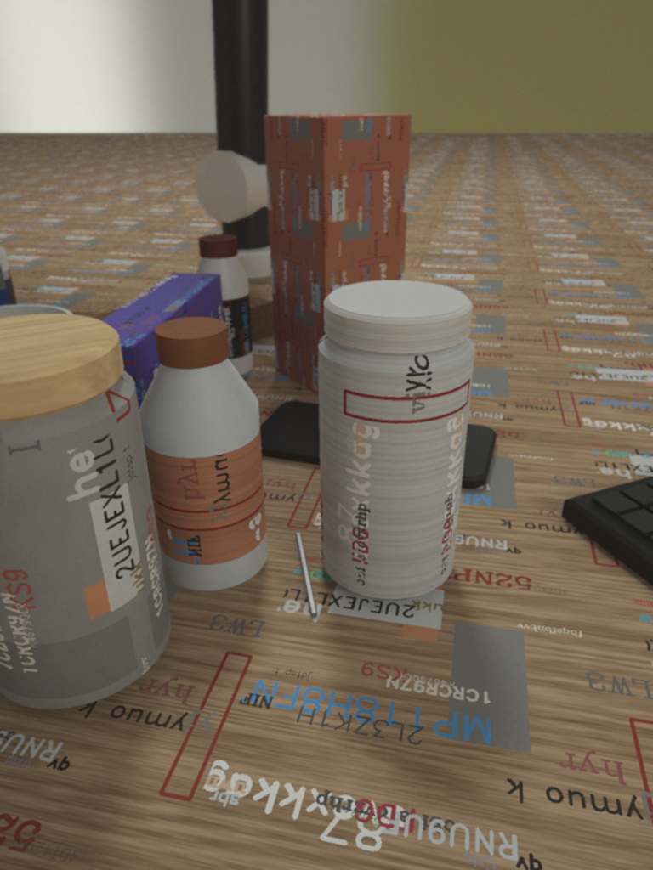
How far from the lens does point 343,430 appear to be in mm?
266

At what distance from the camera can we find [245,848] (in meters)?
0.203

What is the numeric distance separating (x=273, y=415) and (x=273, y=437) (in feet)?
0.111

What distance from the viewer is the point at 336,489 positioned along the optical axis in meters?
0.282

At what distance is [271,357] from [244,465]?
310 mm

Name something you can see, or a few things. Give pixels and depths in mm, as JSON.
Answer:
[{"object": "jar", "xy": [393, 434], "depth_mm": 257}, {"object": "box", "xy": [331, 219], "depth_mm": 446}]

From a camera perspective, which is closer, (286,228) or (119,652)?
(119,652)

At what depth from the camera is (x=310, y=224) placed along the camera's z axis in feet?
1.502

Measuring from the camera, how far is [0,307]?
1.527ft

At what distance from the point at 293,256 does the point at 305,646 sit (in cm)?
30.5

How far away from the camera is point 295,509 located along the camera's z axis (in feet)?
1.214

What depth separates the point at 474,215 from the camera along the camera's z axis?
1288 mm

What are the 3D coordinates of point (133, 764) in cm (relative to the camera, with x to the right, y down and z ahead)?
(-6.7, 11.4, 22.9)

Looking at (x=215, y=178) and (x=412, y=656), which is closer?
(x=412, y=656)

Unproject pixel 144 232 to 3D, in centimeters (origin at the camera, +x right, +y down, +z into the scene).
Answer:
(-31.8, -35.4, 115.2)

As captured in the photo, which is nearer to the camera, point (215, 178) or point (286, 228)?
point (286, 228)

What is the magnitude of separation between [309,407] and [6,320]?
259mm

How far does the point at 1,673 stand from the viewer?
0.240m
